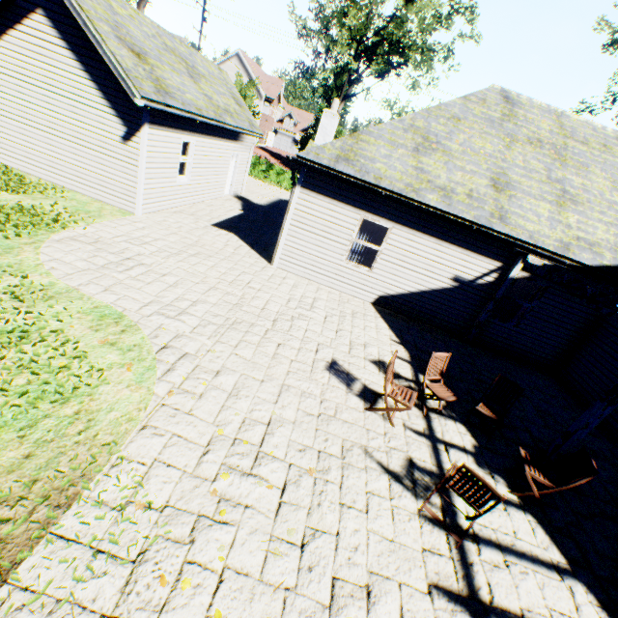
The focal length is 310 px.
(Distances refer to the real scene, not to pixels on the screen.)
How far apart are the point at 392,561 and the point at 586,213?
11.2 meters

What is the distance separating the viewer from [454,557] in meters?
3.89

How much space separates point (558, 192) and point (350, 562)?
37.9ft

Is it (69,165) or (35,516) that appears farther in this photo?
(69,165)

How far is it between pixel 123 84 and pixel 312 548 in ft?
36.7

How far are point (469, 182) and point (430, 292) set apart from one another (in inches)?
134

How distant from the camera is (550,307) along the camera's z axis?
9508 mm

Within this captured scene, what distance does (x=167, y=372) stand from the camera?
495cm

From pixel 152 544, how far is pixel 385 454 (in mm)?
3384

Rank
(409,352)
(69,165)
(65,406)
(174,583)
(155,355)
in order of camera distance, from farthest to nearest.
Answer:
(69,165) > (409,352) > (155,355) > (65,406) > (174,583)

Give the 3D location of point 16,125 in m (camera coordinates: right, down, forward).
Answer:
(-9.19, -5.79, 9.73)

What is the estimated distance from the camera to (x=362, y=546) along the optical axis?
12.0 ft

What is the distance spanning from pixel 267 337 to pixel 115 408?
317cm

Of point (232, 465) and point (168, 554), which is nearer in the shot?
point (168, 554)

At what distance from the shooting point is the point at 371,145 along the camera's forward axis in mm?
9203

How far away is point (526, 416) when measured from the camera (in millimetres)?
7379

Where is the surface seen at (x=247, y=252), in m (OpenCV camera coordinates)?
(-2.12, -1.96, 10.70)

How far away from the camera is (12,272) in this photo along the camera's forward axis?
5680mm

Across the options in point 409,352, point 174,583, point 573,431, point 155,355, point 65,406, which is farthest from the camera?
point 409,352

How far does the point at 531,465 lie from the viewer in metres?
5.09

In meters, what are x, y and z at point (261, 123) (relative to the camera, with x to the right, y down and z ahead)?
(-7.89, -30.70, 51.03)

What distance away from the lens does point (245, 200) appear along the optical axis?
17.8 metres

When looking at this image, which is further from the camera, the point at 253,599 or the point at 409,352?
the point at 409,352
